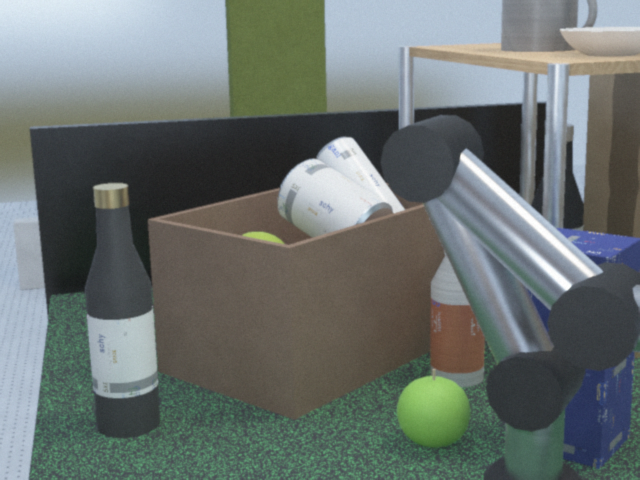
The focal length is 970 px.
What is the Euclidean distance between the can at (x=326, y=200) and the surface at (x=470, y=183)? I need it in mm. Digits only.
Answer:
333
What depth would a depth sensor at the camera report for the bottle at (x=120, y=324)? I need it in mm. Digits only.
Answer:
870
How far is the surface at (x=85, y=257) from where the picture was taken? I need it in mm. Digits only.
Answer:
1385
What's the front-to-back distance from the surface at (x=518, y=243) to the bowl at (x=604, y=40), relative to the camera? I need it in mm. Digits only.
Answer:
353
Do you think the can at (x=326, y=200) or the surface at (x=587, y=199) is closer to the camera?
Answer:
can at (x=326, y=200)
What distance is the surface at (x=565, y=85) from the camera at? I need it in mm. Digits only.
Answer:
948
